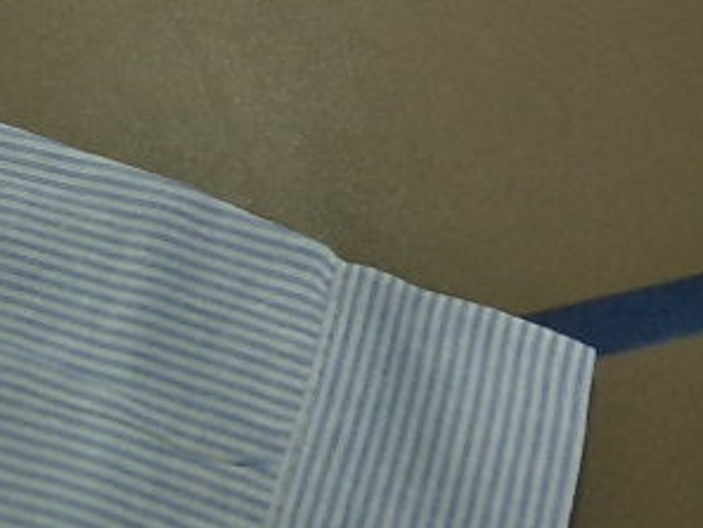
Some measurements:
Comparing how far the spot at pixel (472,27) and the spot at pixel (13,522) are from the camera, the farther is the spot at pixel (472,27).
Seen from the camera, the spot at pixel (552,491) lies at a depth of 176 mm.
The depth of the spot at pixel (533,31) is 212 mm.
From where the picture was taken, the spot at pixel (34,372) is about 185 mm away.
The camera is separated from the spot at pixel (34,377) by 184 mm.
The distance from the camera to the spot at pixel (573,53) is 210 mm.
